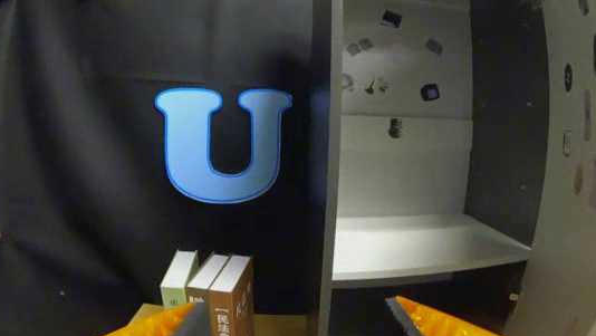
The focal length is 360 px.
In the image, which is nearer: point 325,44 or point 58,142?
point 325,44

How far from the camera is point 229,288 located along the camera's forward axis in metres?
0.526

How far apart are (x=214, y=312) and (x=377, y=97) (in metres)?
0.578

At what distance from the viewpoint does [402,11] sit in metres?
0.716

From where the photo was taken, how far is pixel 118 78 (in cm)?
74.9

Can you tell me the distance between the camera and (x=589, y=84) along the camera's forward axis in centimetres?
36.5

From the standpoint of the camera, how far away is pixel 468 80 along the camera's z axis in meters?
0.751

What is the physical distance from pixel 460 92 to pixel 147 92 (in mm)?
736

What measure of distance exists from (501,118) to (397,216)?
0.336 metres

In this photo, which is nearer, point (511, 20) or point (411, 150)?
point (511, 20)

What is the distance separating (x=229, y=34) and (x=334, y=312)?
0.744 m

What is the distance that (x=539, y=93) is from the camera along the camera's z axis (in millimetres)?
500

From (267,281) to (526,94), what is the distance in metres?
0.778

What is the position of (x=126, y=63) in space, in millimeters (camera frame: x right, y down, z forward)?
(-412, -279, 750)

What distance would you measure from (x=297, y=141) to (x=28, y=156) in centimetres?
67.9

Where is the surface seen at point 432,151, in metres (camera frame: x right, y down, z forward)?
(0.306, -0.039, 0.770)

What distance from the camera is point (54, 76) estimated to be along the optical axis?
2.236ft

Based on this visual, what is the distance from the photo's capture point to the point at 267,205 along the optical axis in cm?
86.6

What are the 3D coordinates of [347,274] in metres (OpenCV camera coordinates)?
(0.070, 0.170, 0.480)

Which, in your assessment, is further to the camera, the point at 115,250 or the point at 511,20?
the point at 115,250

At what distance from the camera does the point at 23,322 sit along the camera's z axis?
0.665 meters
